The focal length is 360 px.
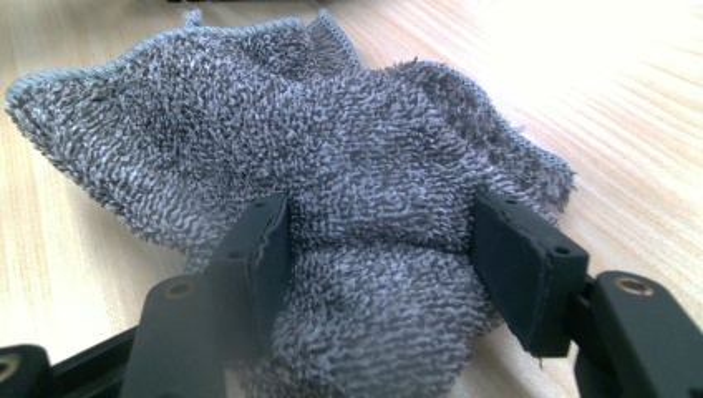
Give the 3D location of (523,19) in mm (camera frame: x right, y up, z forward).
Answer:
(87, 90, 180)

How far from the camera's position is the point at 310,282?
8.6 cm

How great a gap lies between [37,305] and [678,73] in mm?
258

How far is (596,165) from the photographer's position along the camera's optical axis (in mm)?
127

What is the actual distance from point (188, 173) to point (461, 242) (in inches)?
3.10

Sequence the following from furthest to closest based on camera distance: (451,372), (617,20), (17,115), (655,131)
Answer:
1. (617,20)
2. (655,131)
3. (17,115)
4. (451,372)

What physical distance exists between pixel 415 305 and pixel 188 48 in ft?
0.329

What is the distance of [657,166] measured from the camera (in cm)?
12.5

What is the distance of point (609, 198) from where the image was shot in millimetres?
120

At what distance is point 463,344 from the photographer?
78 mm

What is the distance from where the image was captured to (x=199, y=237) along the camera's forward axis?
9.6 cm

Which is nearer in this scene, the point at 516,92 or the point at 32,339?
the point at 32,339

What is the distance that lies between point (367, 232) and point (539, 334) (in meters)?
0.043

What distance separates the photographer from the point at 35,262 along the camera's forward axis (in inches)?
5.02

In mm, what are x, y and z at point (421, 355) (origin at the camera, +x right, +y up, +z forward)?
(15, -32, 74)

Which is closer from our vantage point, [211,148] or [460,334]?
[460,334]

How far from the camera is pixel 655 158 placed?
5.00 inches

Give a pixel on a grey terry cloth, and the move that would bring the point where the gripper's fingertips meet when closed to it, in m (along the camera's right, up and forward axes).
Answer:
(332,166), offset (-0.014, 0.015, -0.013)
